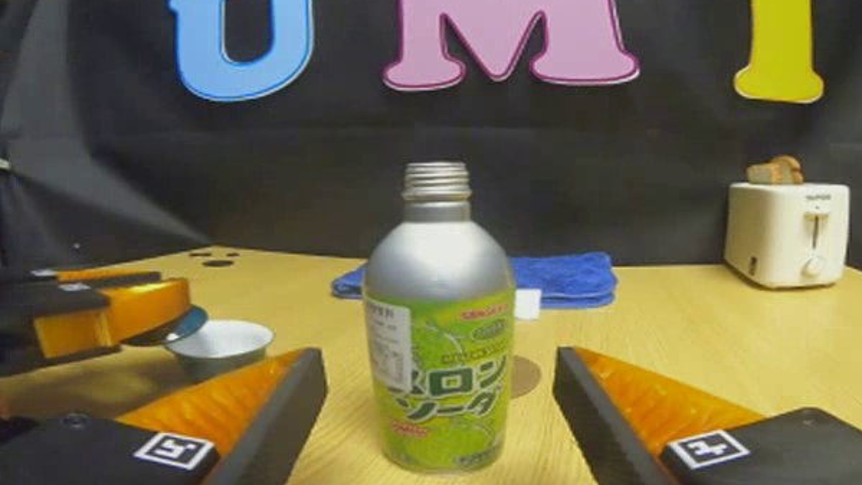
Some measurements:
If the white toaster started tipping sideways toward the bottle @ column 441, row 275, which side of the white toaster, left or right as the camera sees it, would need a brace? left
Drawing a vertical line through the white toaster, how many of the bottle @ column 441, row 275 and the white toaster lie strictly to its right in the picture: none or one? none
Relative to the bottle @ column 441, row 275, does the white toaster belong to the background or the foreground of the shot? the background
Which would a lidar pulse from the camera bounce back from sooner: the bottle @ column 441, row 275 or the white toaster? the bottle
